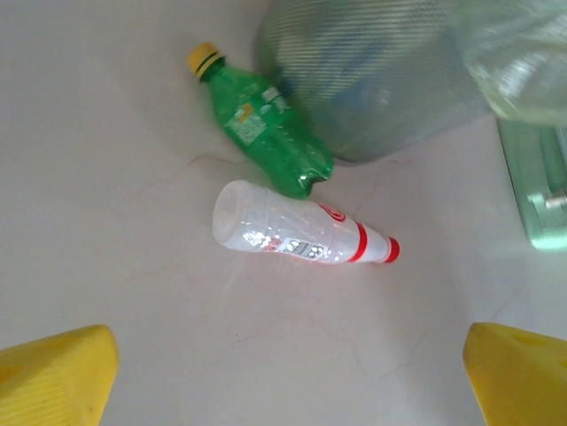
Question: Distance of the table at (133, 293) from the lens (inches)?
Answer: about 10.4 in

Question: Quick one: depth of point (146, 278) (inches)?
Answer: about 10.7 in

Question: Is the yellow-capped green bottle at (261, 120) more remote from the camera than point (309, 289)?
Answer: no

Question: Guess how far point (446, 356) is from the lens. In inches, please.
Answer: about 16.2 in

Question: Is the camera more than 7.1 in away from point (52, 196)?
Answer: yes

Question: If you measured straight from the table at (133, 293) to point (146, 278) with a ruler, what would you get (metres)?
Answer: about 0.015 m

